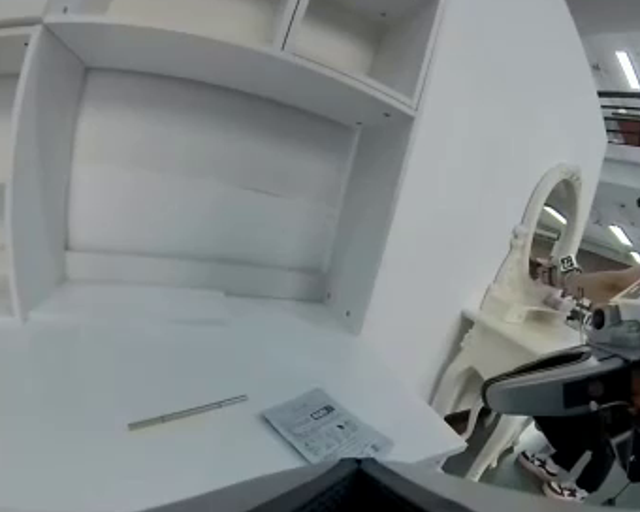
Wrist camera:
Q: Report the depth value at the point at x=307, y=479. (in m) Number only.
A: 0.075
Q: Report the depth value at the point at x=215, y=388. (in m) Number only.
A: 0.366
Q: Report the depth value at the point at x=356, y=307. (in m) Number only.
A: 0.684
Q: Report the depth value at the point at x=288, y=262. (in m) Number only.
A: 0.812
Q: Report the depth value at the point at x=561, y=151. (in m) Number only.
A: 1.173
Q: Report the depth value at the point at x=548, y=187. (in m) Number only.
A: 1.135
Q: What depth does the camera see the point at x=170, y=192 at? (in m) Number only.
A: 0.671
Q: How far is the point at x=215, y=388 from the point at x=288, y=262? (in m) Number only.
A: 0.480
